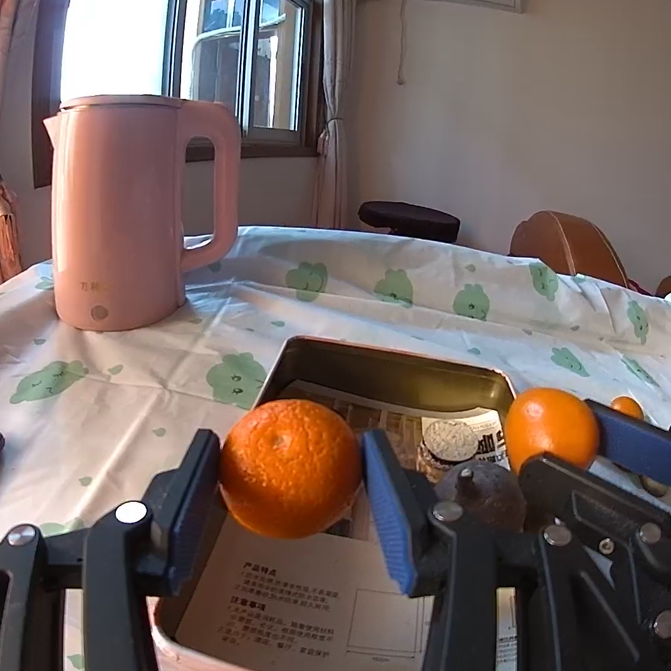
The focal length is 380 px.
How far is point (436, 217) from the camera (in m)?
1.982
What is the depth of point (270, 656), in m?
0.113
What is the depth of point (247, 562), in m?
0.152
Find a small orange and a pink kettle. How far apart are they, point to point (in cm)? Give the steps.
Small orange: at (291, 465), depth ~ 10.3 cm
Pink kettle: at (120, 256), depth ~ 30.9 cm
Gap across the image ~ 18.5 cm
Depth gap = 30.9 - 10.3 = 20.6 cm
Total distance = sqrt(gap across the image**2 + depth gap**2) = sqrt(18.5**2 + 20.6**2) = 27.7 cm
